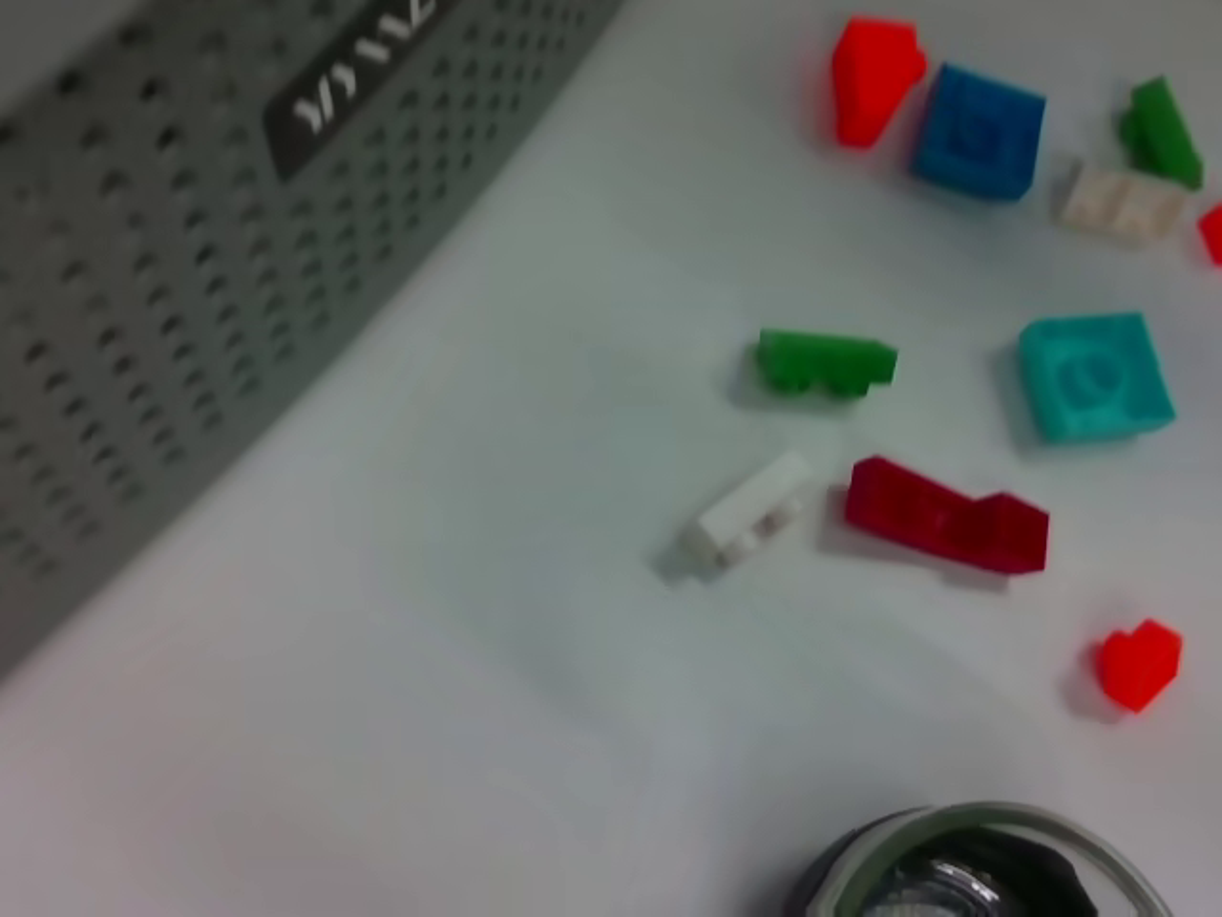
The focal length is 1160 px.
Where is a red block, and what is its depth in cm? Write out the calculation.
Position in the image: (995, 533)
Edges: (848, 489), (1046, 546)
Span in pixels = sqrt((1046 - 848)**2 + (546 - 489)**2) = 206 px
Actual span ~ 5.0 cm
Distance from the camera = focal length * actual span / span in pixels = 1160 * 5.0 / 206 = 28.2 cm
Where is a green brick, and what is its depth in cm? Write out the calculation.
Position in the image: (795, 362)
Edges: (757, 359), (892, 374)
Span in pixels = sqrt((892 - 757)**2 + (374 - 359)**2) = 136 px
Actual span ~ 3.4 cm
Distance from the camera = focal length * actual span / span in pixels = 1160 * 3.4 / 136 = 29.0 cm
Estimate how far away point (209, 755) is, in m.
0.248
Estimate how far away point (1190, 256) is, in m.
0.339
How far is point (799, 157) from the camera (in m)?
0.329
